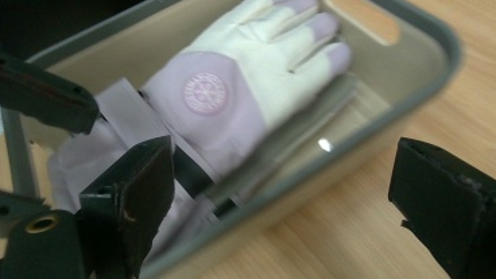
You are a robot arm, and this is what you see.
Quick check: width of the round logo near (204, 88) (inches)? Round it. I'd say 1 inch.
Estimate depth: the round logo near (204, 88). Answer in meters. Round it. That's 0.20 meters.
